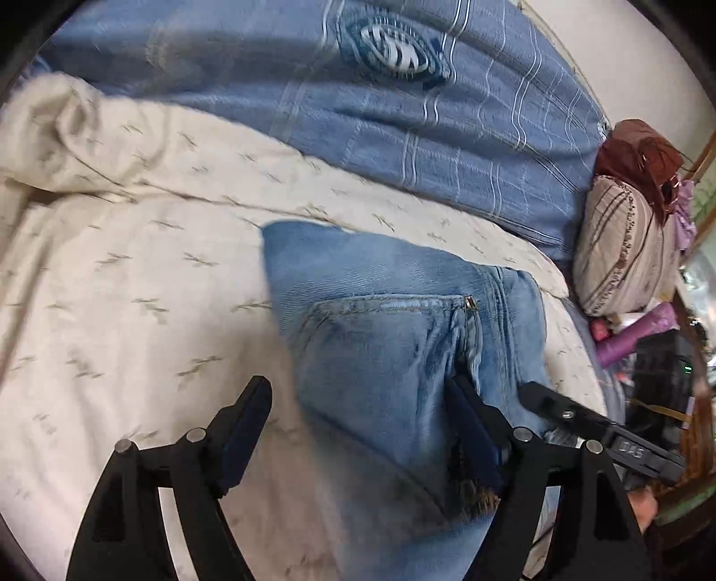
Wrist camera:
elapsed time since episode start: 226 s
What's the camera depth reading for the spot at [402, 111]?
Approx. 25.7 centimetres.

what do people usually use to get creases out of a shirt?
A clothes iron

Looking at this photo, would you say point [239, 180] is nearer to the camera than point [567, 213]?
Yes.

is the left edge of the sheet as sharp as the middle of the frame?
No, the left edge looks blurrier than the middle.

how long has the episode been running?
226 s

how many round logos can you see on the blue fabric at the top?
There is one round logo.

Depth-wise, which is further back, point [541, 117] or point [182, 339]?
Point [541, 117].

The cream leaf-print sheet at [134, 313] — depth?
Approx. 12.3 centimetres.

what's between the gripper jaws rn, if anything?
Blue denim fabric

